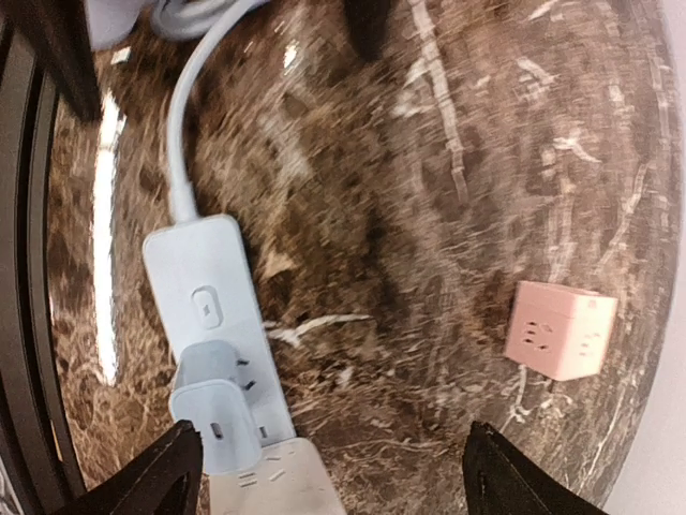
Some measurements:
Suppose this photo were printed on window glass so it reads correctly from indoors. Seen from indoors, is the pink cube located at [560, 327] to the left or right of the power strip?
right
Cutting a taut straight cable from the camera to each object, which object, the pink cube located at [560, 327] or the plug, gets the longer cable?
the pink cube
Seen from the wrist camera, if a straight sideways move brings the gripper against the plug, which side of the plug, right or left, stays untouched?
left
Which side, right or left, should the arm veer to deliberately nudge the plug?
left
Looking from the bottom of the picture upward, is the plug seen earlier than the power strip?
yes
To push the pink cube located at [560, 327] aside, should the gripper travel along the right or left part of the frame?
right
